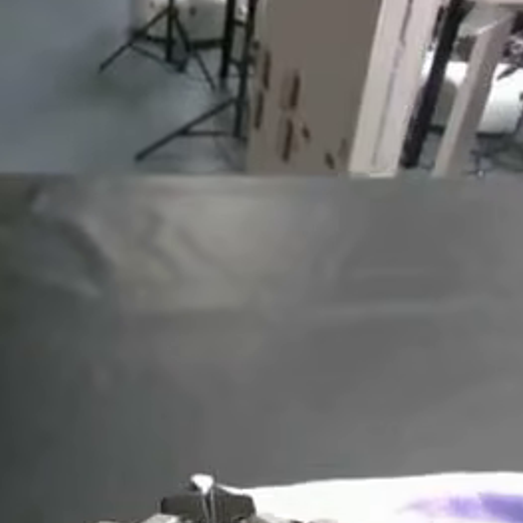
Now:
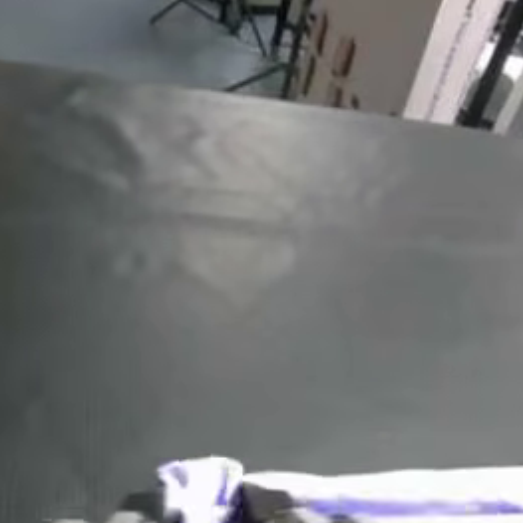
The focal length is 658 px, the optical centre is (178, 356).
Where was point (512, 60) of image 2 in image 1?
[452, 65]
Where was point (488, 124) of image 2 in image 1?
[438, 131]
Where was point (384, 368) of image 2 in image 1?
[357, 447]
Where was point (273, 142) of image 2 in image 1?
[228, 222]
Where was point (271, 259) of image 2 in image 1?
[240, 348]
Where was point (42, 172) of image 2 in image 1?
[15, 288]
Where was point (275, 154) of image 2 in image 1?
[232, 234]
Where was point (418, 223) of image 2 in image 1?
[373, 288]
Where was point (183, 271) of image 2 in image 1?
[159, 374]
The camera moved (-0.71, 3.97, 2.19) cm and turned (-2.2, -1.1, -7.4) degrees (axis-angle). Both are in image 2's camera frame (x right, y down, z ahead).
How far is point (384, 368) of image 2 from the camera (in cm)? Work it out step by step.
Match in image 1: (357, 447)
Lens distortion: small
With the camera's turn undone = (357, 447) rotated by (2.2, 1.1, 7.4) degrees = (358, 445)
Disparity in y = 445 - 368 = 77 px
Pixels from centre = 445 - 356 = 89 px
Depth = (focal length * move down - pixels from centre * move ahead) / disparity = (658 * 3.97 - 89 * 2.19) / 77 = (2612.26 - 194.91) / 77 = 2417.35 / 77 = 31.4 cm
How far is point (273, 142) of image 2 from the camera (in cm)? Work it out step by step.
Match in image 1: (228, 222)
Lens distortion: small
With the camera's turn undone = (228, 222) rotated by (2.2, 1.1, 7.4) degrees = (260, 204)
Disparity in y = 204 - 142 = 62 px
Pixels from centre = 204 - 356 = -152 px
Depth = (focal length * move down - pixels from centre * move ahead) / disparity = (658 * 3.97 - (-152) * 2.19) / 62 = (2612.26 - (-332.88)) / 62 = 2945.14 / 62 = 47.5 cm
